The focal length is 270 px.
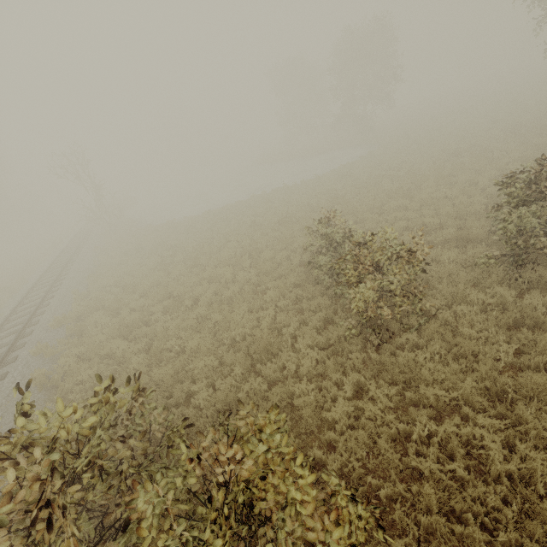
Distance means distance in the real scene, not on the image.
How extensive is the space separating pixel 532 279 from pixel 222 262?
10.8 metres

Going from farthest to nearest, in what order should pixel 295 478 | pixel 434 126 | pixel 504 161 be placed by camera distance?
1. pixel 434 126
2. pixel 504 161
3. pixel 295 478

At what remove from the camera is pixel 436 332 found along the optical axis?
6570mm

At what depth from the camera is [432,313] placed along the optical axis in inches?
264

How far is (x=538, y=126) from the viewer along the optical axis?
56.4 feet

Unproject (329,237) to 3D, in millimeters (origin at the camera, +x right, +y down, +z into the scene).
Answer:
(1839, -1193, 8984)

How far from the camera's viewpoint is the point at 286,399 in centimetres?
600

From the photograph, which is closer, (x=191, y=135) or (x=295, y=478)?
(x=295, y=478)

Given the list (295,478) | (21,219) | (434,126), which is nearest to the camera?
(295,478)

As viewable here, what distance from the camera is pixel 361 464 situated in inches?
182

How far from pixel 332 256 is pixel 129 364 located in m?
7.39

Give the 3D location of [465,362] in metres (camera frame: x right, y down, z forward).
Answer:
(3.92, 1.83, 5.59)

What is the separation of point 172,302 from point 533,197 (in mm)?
11536

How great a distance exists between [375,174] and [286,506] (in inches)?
774

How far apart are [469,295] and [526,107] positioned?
2700 centimetres

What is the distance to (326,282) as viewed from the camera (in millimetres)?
8977

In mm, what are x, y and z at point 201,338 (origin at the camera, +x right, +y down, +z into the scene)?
(-2238, 2026, 8477)

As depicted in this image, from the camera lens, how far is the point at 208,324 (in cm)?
955

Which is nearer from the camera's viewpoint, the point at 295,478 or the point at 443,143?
the point at 295,478

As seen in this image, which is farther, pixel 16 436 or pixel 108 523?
pixel 108 523

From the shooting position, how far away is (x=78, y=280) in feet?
56.5
